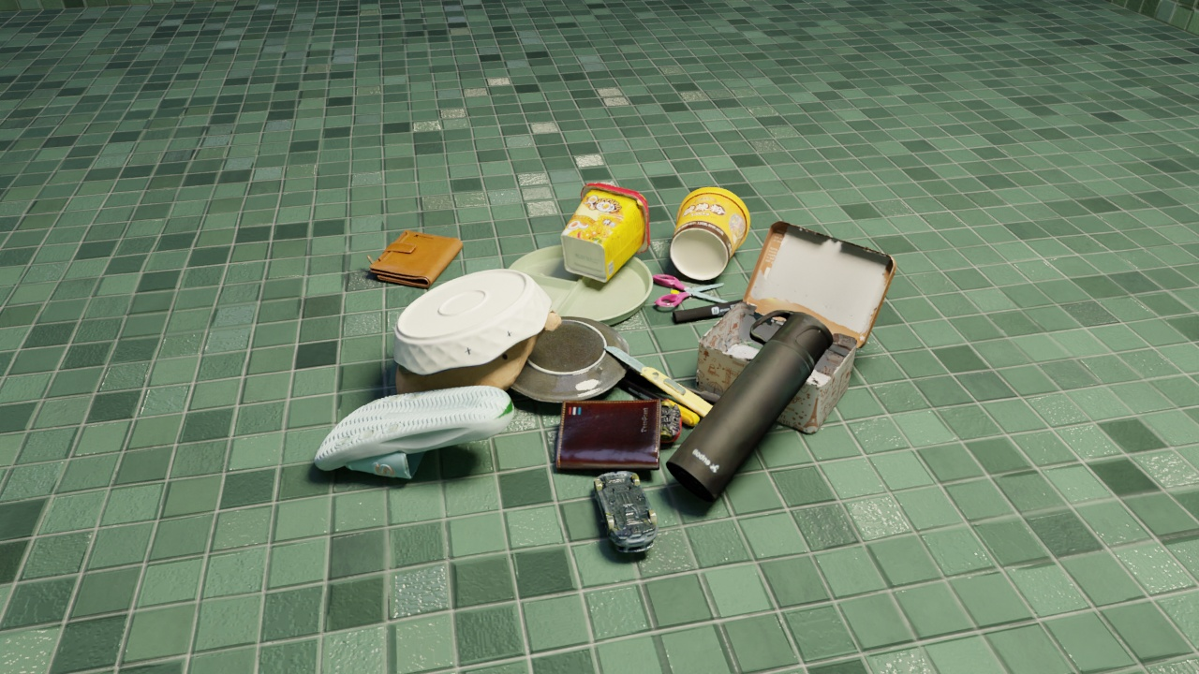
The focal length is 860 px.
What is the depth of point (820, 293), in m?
1.067
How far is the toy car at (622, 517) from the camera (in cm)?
94.0
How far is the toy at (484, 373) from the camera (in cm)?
107.9
